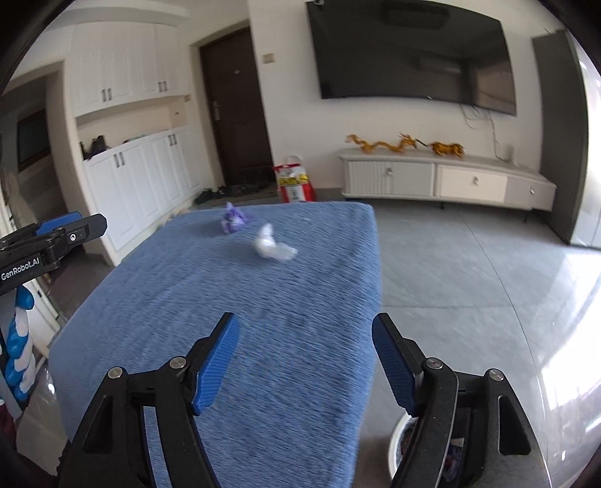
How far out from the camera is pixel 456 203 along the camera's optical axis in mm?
1523

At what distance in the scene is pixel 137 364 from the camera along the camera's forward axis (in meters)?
0.222

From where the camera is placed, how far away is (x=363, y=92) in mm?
1290

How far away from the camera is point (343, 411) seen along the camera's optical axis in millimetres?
166

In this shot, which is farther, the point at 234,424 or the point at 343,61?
the point at 343,61

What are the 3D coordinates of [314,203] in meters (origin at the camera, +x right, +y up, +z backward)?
(0.022, 0.125, -0.546)

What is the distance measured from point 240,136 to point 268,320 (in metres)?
2.681

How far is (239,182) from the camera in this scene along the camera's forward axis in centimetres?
273.0

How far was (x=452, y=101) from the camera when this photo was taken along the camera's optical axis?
3.686 feet

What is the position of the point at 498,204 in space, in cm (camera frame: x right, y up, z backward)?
(140.5, 37.3, -122.2)

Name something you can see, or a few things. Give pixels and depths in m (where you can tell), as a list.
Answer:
- purple wrapper (234, 219): 0.472 m
- white round bin (398, 439)

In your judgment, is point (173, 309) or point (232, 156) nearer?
point (173, 309)

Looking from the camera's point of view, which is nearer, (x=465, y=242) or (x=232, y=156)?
(x=465, y=242)

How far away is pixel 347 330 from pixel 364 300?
0.052 m

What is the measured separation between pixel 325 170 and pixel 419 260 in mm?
1079

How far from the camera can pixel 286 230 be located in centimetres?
45.7

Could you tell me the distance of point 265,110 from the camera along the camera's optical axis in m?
1.603

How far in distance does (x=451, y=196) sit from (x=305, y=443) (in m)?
1.642
